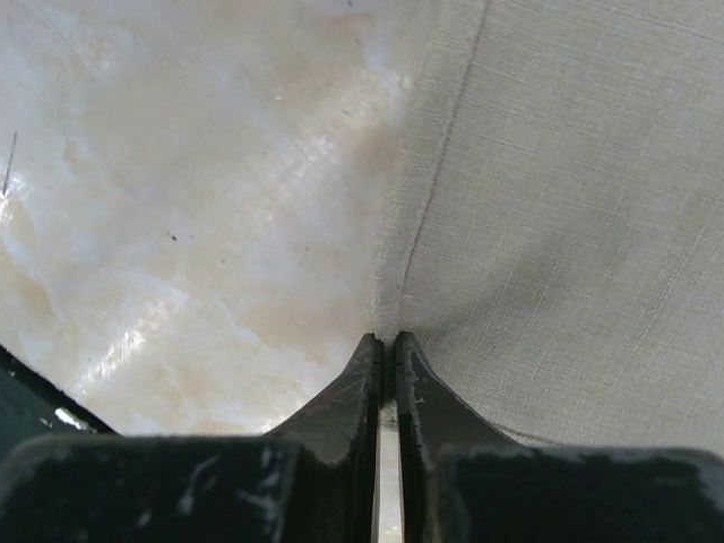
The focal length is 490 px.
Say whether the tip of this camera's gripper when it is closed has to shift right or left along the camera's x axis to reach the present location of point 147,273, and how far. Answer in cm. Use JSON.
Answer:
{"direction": "left", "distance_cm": 7.5}

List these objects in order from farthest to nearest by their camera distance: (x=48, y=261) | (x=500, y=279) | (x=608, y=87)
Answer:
(x=48, y=261), (x=500, y=279), (x=608, y=87)

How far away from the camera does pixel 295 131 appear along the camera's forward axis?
0.13 metres

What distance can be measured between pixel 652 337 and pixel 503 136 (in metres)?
0.08

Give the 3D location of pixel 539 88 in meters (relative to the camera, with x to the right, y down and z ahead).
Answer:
(0.045, -0.046, 0.119)

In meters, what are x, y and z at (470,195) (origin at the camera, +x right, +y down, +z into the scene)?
(0.030, -0.021, 0.132)

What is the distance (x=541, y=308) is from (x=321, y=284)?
66 millimetres

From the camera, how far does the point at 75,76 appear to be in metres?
0.14

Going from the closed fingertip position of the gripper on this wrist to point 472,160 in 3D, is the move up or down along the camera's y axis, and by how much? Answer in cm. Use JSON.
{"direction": "up", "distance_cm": 5.1}

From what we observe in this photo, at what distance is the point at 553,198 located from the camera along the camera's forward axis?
5.06 inches

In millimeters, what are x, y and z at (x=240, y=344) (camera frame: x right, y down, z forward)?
(-39, 24, 163)

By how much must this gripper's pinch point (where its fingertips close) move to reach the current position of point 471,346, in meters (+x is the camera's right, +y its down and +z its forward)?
(0.025, 0.002, 0.001)

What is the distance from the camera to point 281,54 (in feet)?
0.41

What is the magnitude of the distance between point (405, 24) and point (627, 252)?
0.279ft

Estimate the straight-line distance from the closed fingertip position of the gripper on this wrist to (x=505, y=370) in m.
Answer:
0.04

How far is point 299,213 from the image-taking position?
0.14 metres

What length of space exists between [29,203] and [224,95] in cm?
7.1

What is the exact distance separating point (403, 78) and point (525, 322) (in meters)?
0.08

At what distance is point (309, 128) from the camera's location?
0.431ft

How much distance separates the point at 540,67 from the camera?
0.384 ft

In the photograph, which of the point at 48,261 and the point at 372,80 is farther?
the point at 48,261

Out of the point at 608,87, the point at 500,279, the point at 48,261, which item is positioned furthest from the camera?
the point at 48,261

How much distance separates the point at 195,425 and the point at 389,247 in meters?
0.10

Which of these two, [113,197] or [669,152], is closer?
[669,152]

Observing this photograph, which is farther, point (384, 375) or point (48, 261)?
point (48, 261)

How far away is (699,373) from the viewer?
0.14 meters

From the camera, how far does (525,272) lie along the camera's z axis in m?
0.14
